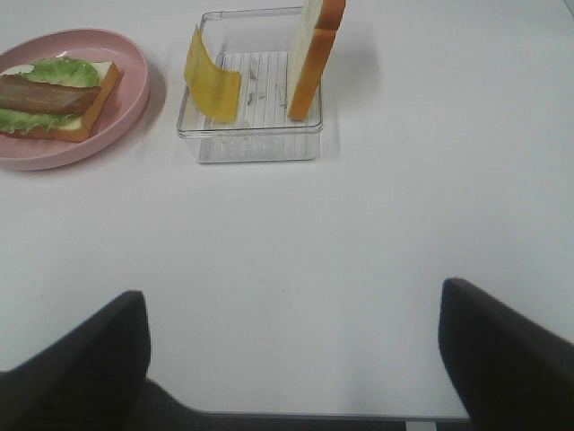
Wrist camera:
Q: How far up or down in the gripper frame must the TCP shift to be aligned with the cheese seen at [213, 77]?
A: 2.1 cm up
Q: Along the approach axis only, how far from the fingertips to the cheese seen at [213, 77]?
A: 41.0 cm
Q: Should the hand be moved left or right to match up with the cheese seen at [213, 77]?
A: Left
